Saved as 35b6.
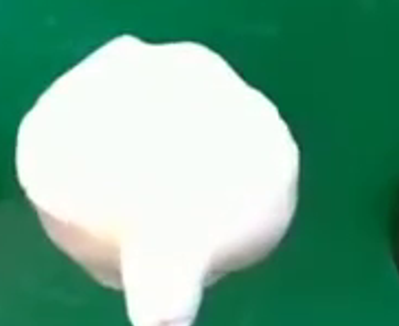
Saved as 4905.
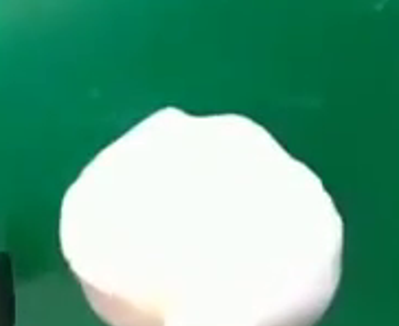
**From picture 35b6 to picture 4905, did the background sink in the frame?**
Yes.

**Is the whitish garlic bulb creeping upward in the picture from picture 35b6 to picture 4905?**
No.

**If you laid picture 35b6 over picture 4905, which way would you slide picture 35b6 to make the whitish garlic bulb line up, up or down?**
Down.

